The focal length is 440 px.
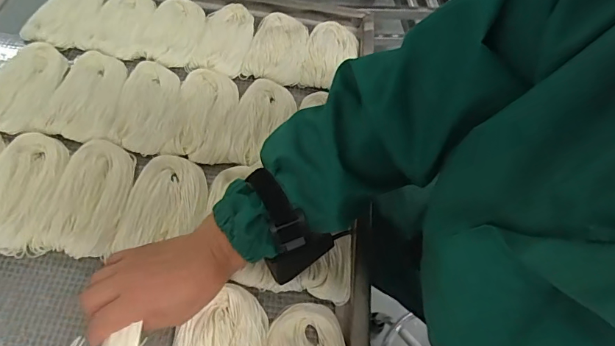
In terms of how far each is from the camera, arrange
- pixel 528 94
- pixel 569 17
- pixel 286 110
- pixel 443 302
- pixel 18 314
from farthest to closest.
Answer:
pixel 286 110
pixel 18 314
pixel 443 302
pixel 528 94
pixel 569 17

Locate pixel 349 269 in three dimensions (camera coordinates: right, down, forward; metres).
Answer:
(0.044, 0.104, 0.479)

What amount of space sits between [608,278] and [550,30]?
0.135 m

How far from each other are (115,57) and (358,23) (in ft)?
1.256

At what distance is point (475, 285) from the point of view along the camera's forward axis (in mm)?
338

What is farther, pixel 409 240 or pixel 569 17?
pixel 409 240

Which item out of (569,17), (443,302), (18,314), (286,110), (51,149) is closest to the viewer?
(569,17)

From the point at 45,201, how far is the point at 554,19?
0.495 meters

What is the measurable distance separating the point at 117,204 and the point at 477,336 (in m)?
0.380

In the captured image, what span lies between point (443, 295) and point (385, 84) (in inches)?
7.08

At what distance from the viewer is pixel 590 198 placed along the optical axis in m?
0.260

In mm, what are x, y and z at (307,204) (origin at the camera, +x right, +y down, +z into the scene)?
(0, 28, 391)

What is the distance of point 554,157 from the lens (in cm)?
27.2

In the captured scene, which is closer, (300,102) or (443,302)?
(443,302)

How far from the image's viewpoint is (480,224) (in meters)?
0.333

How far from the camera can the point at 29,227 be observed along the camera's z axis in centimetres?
44.9

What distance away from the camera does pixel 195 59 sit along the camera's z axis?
0.614 meters

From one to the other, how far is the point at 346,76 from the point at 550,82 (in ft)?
0.595

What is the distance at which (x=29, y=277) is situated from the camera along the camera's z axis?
440 millimetres

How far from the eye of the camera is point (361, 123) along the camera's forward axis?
372 millimetres

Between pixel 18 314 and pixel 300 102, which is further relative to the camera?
pixel 300 102

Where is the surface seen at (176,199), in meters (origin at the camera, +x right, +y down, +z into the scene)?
(-0.152, 0.030, 0.499)

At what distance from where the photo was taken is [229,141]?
0.547 m
